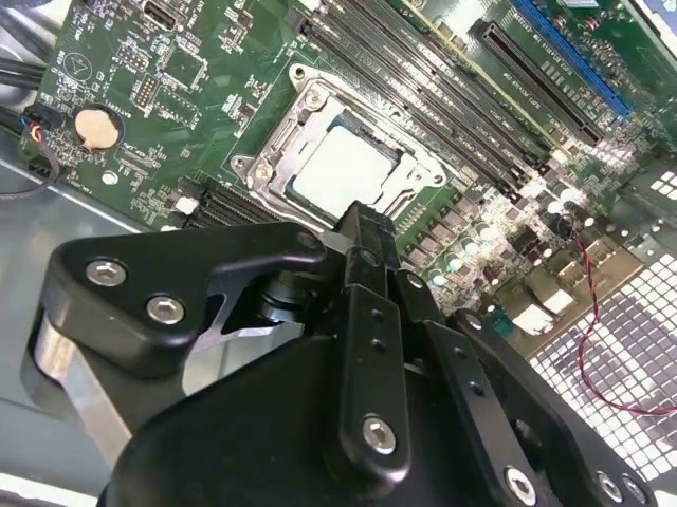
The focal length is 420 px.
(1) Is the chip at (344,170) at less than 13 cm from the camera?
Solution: no
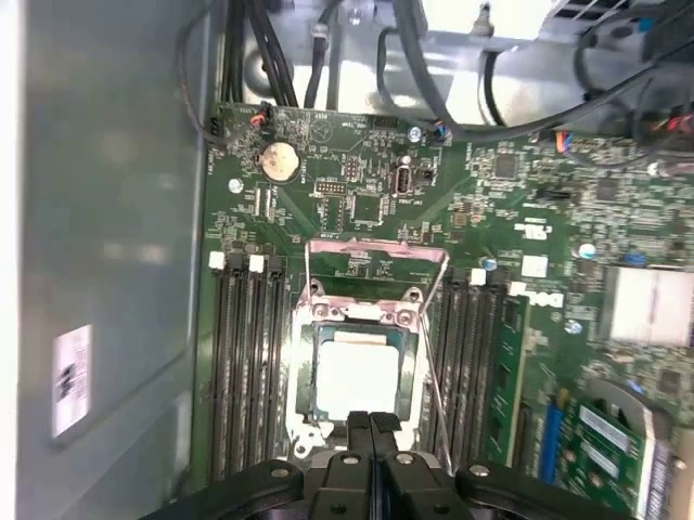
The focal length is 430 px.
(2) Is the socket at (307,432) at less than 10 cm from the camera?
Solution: no
